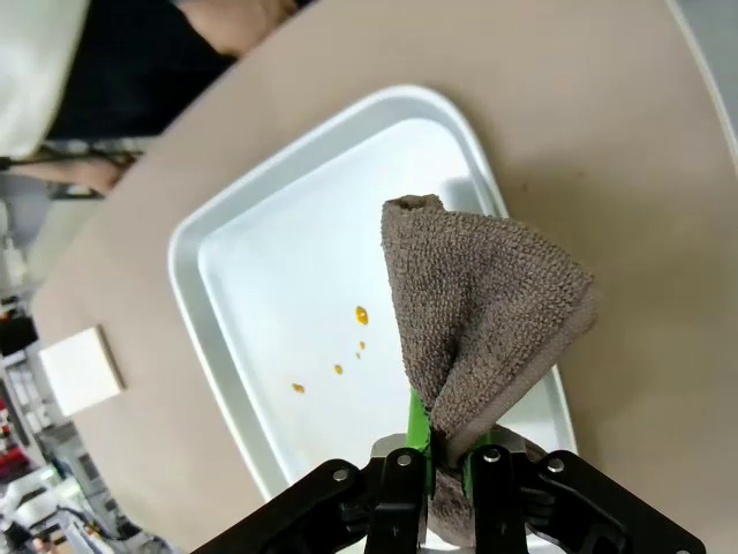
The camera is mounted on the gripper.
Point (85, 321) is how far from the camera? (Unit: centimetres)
Close to 57.5 centimetres.

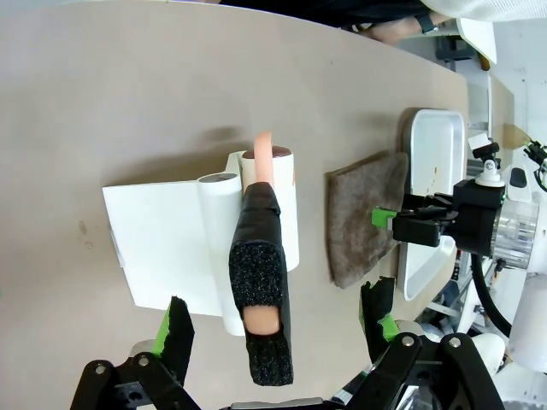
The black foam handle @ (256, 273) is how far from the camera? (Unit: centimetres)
Close to 11.8 centimetres.

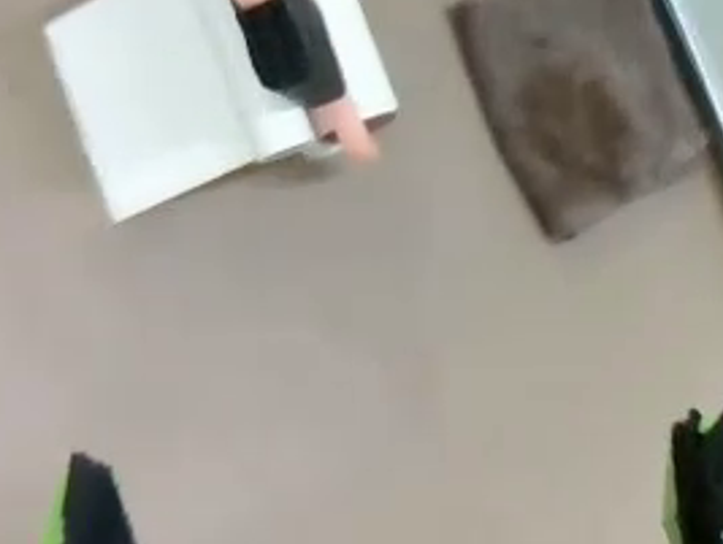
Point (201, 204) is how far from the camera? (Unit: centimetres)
Close to 48.3 centimetres.

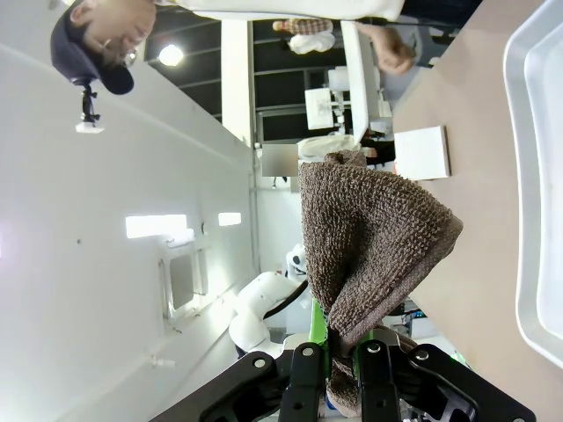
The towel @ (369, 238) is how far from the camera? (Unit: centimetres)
Close to 11.0 centimetres.

